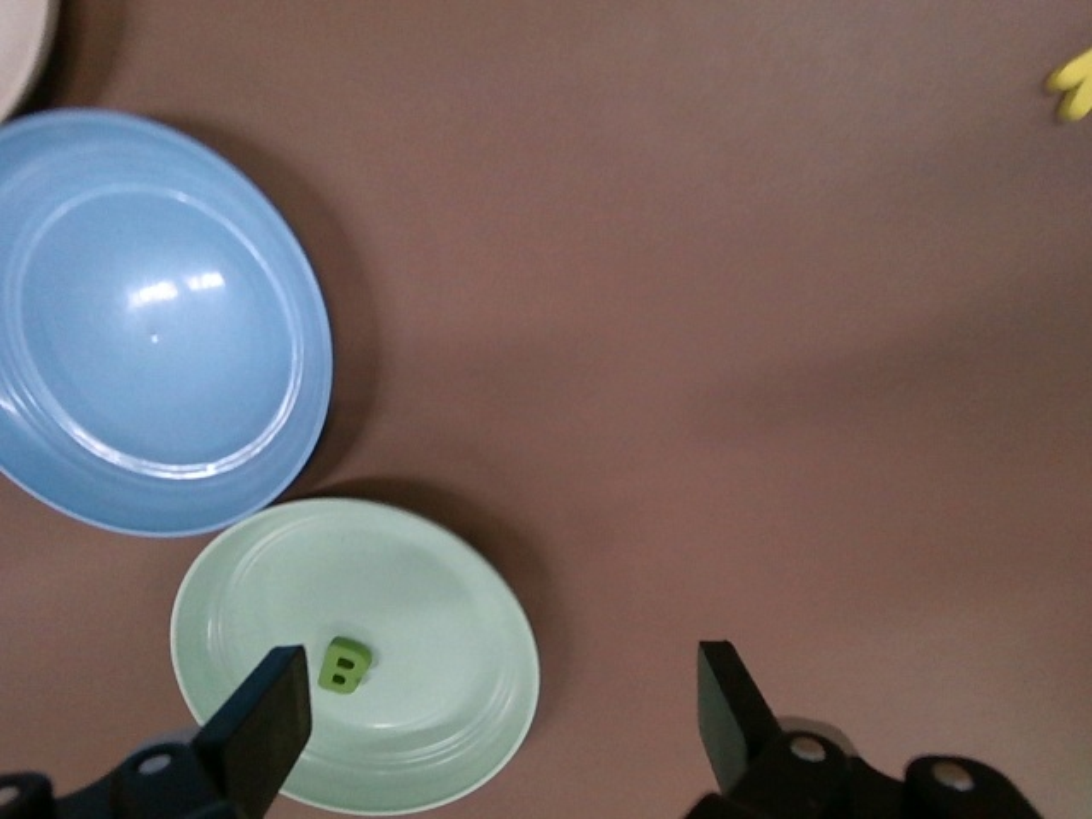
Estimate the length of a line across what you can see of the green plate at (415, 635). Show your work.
Actual size ≈ 19.4 cm
Edge pixels: (218, 536), (497, 771)
Size in pixels = sqrt((497 - 218)^2 + (771 - 536)^2) = 365 px
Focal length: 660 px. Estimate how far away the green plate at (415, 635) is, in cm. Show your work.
Distance = focal length * actual size / size in pixels = 660 * 19.4 / 365 = 35.1 cm
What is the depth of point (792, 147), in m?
0.288
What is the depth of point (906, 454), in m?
0.324
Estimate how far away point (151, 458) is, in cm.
33.9
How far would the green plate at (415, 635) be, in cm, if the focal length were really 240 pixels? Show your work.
Distance = focal length * actual size / size in pixels = 240 * 19.4 / 365 = 12.8 cm
